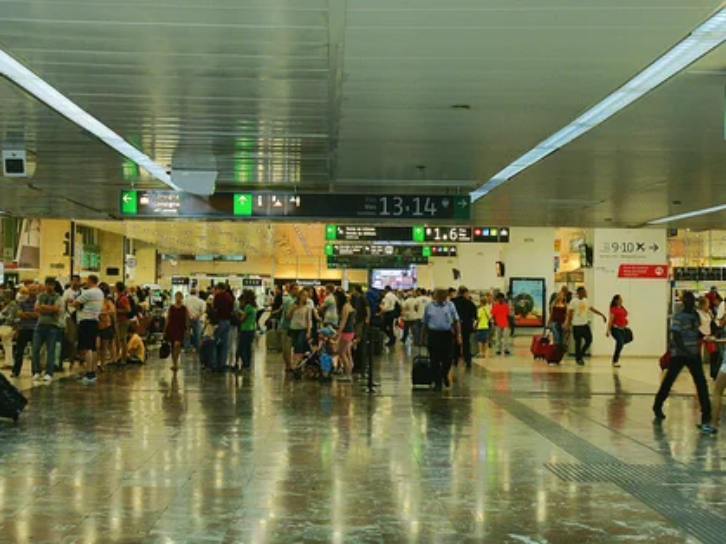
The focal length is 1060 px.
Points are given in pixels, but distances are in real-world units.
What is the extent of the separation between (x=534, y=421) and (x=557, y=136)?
4.20m

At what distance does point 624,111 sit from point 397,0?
3791 millimetres

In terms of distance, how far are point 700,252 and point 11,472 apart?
2857cm

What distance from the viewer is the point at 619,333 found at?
78.6ft

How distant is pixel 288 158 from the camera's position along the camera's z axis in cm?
1280

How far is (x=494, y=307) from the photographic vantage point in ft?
92.8

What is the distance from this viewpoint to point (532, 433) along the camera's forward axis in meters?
12.3

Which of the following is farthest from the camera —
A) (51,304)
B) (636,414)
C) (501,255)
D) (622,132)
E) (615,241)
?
(501,255)

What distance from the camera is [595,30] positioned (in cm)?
661

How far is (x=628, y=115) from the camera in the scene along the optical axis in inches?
368

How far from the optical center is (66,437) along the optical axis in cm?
1138

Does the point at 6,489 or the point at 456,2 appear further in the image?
the point at 6,489

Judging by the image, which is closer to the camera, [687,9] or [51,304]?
[687,9]

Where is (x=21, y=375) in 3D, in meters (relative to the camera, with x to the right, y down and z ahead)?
(-6.20, 1.87, 19.24)

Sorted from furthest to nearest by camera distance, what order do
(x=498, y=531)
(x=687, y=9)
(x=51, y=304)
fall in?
(x=51, y=304)
(x=498, y=531)
(x=687, y=9)

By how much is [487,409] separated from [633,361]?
1246 cm

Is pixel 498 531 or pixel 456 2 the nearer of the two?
pixel 456 2

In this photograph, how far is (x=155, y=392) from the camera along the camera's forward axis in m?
16.6

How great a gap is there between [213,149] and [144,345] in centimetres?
1383

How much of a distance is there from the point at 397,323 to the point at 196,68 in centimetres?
2601

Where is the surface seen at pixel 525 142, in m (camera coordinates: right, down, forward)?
(1.72, -1.36, 11.15)

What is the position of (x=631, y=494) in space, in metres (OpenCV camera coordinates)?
(2.23, 1.85, 8.74)

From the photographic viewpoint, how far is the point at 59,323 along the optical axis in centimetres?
1764
